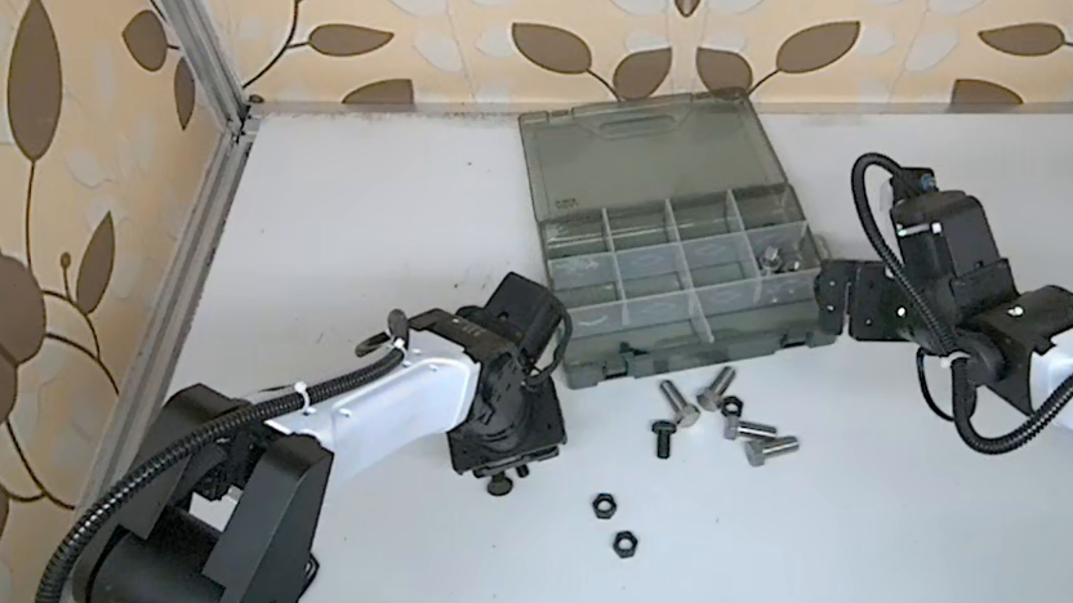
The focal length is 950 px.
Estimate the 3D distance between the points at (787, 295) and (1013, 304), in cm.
40.1
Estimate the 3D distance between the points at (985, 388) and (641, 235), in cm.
53.0
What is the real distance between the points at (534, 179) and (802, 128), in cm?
35.0
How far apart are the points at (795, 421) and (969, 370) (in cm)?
33.8
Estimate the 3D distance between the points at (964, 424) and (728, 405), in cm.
38.3
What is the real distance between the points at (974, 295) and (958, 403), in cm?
9.3
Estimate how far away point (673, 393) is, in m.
0.963
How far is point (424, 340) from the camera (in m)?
0.663
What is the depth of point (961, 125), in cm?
122.3
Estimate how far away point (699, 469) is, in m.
0.934
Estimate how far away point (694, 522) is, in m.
0.897
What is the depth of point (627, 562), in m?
0.871
